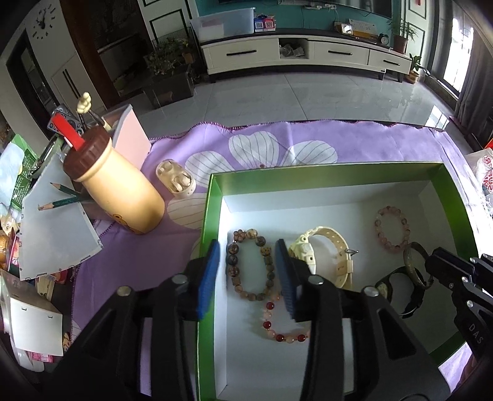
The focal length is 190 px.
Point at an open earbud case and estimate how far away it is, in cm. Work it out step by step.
Location: (176, 182)
Endpoints: (166, 188), (185, 169)
Span in the image = √((185 − 166)² + (188 − 169)²) = 27 px
Actual span ≈ 3.7 cm
Depth = focal length × actual span ÷ span in the image = 190 × 3.7 ÷ 27 = 26.0 cm
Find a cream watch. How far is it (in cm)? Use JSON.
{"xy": [323, 256], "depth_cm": 17.8}
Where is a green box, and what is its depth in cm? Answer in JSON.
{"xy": [213, 197], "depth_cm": 15.9}
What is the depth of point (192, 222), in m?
0.223
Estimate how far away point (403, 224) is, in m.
0.174
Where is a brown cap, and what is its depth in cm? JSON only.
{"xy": [88, 154], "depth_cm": 12.2}
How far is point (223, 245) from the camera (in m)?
0.183
